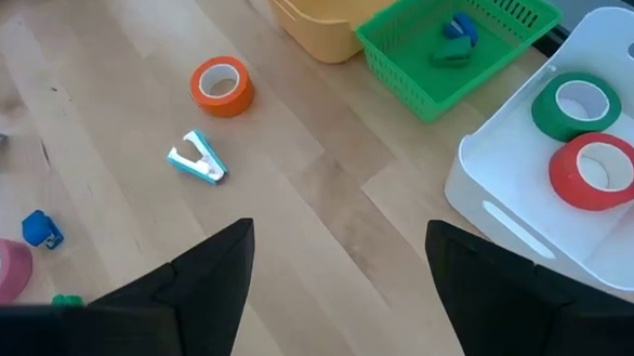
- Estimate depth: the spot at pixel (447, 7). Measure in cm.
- 37.6 centimetres.
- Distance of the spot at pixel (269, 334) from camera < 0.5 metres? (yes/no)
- Yes.
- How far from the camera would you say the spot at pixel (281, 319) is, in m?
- 0.296 metres.
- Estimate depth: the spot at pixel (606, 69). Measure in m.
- 0.310 metres.
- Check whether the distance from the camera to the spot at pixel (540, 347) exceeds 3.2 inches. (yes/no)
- No.
